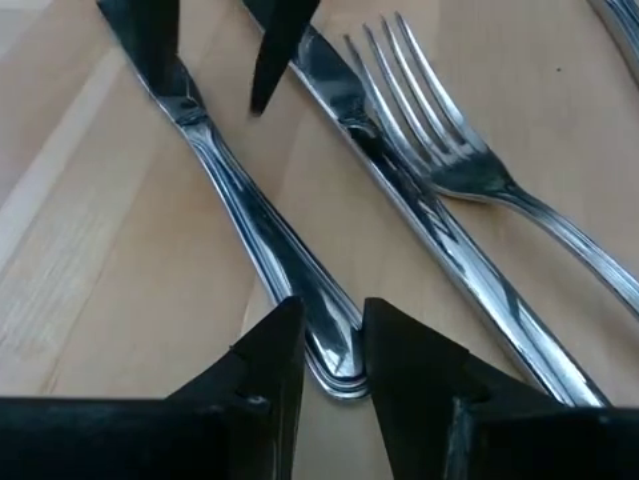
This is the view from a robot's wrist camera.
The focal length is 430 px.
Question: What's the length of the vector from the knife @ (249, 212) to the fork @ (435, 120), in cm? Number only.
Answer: 6.9

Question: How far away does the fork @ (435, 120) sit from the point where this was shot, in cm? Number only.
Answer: 14.5

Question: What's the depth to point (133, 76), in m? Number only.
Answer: 0.164

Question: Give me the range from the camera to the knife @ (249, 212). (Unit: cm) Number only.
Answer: 12.7

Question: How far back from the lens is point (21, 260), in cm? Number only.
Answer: 12.1

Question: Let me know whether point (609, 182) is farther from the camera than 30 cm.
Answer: no

